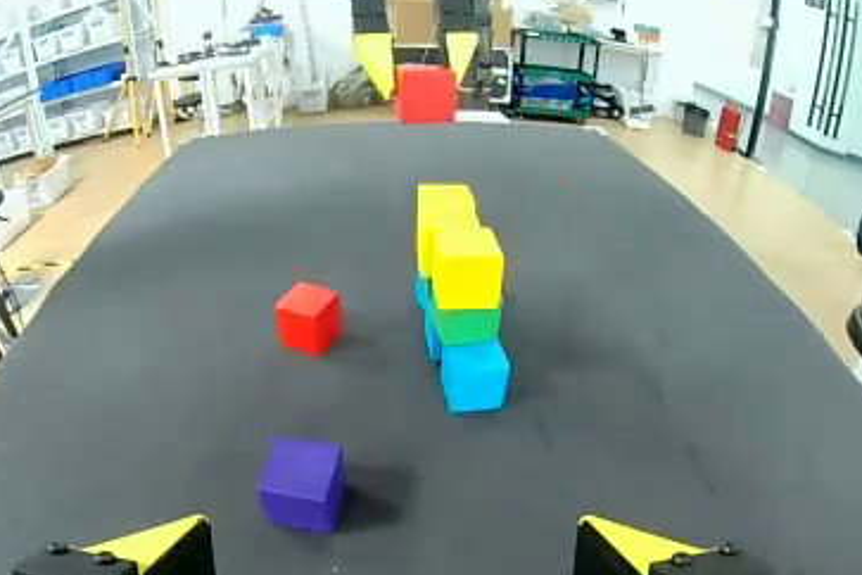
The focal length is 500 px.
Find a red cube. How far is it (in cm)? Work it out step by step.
Pixel: (309, 312)
Edge pixels: (308, 283), (308, 352)
Size in the image = 352 - 283 = 69 px
Real size: about 4.3 cm
Distance = focal length * real size / size in the image = 500 * 4.3 / 69 = 31.2 cm
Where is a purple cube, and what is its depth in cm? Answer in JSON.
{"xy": [305, 471], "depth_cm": 20.3}
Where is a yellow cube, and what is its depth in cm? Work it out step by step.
Pixel: (468, 257)
Edge pixels: (468, 226), (468, 310)
Size in the image = 310 - 226 = 84 px
Real size: about 4.0 cm
Distance = focal length * real size / size in the image = 500 * 4.0 / 84 = 23.8 cm
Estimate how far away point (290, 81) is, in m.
3.601
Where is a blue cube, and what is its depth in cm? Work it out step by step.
Pixel: (478, 367)
Edge pixels: (472, 342), (479, 409)
Size in the image = sqrt((479 - 472)^2 + (409 - 342)^2) = 67 px
Real size: about 3.6 cm
Distance = focal length * real size / size in the image = 500 * 3.6 / 67 = 26.9 cm
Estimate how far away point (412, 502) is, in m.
0.227
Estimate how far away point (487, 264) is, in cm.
22.8
